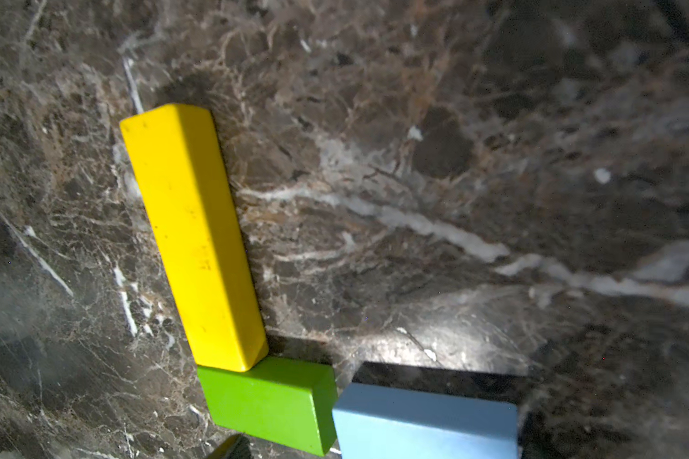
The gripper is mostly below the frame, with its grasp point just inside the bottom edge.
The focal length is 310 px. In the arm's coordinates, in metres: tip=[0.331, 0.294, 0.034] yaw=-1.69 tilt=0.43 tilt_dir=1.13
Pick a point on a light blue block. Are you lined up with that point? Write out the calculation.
Light blue block: pixel (434, 445)
Spot straight below the gripper: (389, 435)
Error right in the image: about 0.014 m
Error up in the image: about 0.002 m
Image right, in the arm's axes = (cos(yaw), sin(yaw)) = (cos(-1.69), sin(-1.69)) = (-0.119, -0.993)
Image up, in the arm's axes = (-sin(yaw), cos(yaw)) = (0.993, -0.119)
Move = error right * image right + error up * image up = 0.014 * (-0.119, -0.993) + 0.002 * (0.993, -0.119) = (0.000, -0.014) m
Goal = tip + move = (0.331, 0.294) + (0.000, -0.014) = (0.331, 0.280) m
Length of the move = sqrt(0.000^2 + (-0.014)^2) = 0.014 m
Lined up (within 0.02 m)? 0.014 < 0.02, so yes
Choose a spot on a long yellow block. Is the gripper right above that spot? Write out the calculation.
Long yellow block: pixel (169, 136)
Spot straight below the gripper: (389, 435)
Error right in the image: about -0.074 m
Error up in the image: about 0.084 m
Image right, in the arm's axes = (cos(yaw), sin(yaw)) = (cos(-1.69), sin(-1.69)) = (-0.119, -0.993)
Image up, in the arm's axes = (-sin(yaw), cos(yaw)) = (0.993, -0.119)
Move = error right * image right + error up * image up = -0.074 * (-0.119, -0.993) + 0.084 * (0.993, -0.119) = (0.092, 0.063) m
Goal = tip + move = (0.331, 0.294) + (0.092, 0.063) = (0.423, 0.357) m
Length of the move = sqrt(0.092^2 + 0.063^2) = 0.112 m
Lined up (within 0.02 m)? 0.112 >= 0.02, so no
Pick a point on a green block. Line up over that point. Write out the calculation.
Green block: pixel (273, 402)
Spot straight below the gripper: (389, 435)
Error right in the image: about -0.047 m
Error up in the image: about -0.004 m
Image right, in the arm's axes = (cos(yaw), sin(yaw)) = (cos(-1.69), sin(-1.69)) = (-0.119, -0.993)
Image up, in the arm's axes = (-sin(yaw), cos(yaw)) = (0.993, -0.119)
Move = error right * image right + error up * image up = -0.047 * (-0.119, -0.993) + (-0.004) * (0.993, -0.119) = (0.002, 0.047) m
Goal = tip + move = (0.331, 0.294) + (0.002, 0.047) = (0.333, 0.341) m
Length of the move = sqrt(0.002^2 + 0.047^2) = 0.047 m
Lined up to begin with (within 0.02 m)? 0.047 >= 0.02, so no
